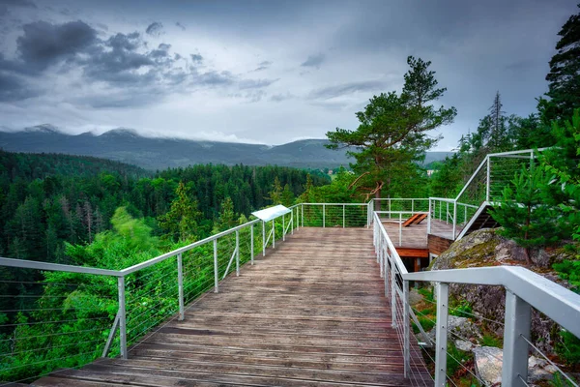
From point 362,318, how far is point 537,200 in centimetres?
356

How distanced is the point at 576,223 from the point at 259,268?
227 inches

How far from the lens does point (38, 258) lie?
51312 mm

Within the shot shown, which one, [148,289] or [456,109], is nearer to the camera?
[148,289]

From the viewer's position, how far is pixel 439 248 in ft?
31.0

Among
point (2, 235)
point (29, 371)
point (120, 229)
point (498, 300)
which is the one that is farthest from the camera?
point (2, 235)

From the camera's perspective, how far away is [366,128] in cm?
1731

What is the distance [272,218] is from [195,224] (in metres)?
38.1

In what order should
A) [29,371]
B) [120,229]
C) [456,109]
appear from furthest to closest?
1. [120,229]
2. [456,109]
3. [29,371]

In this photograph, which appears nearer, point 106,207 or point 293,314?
point 293,314

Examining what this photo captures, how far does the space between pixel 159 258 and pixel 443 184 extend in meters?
31.8

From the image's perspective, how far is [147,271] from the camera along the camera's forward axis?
444 inches

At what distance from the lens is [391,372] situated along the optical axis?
2.80 metres

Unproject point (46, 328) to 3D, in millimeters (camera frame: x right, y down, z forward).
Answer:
(-9755, 5411, 12281)

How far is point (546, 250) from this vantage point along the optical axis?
5602 mm

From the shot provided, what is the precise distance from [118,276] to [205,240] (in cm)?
172

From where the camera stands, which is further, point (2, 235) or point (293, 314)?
point (2, 235)

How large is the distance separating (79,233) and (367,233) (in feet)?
203

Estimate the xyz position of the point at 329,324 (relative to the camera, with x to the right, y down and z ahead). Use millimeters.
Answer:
(528, 1765, 4125)

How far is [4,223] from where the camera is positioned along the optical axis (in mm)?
55312

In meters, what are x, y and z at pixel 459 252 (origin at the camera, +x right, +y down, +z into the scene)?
(4.02, 1.38, 7.25)

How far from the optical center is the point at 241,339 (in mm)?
3672

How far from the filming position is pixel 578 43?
40.9ft
